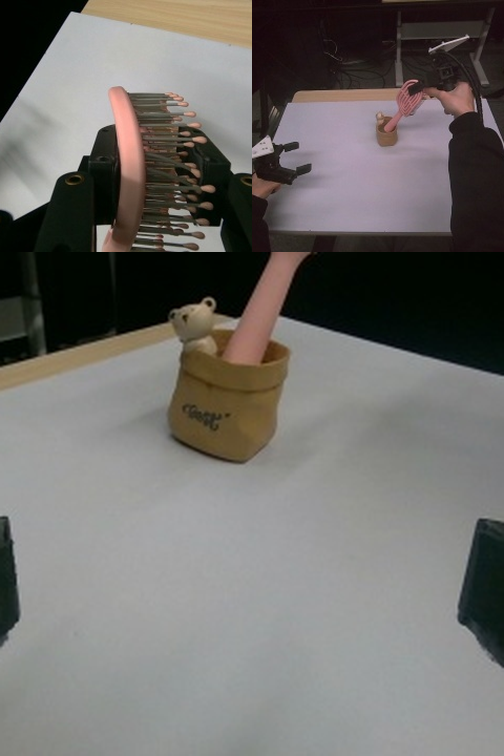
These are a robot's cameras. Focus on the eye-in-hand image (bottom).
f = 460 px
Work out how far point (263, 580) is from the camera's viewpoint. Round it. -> 25 cm
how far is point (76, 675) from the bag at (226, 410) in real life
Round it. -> 20 cm
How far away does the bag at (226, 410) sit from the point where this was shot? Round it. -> 32 cm
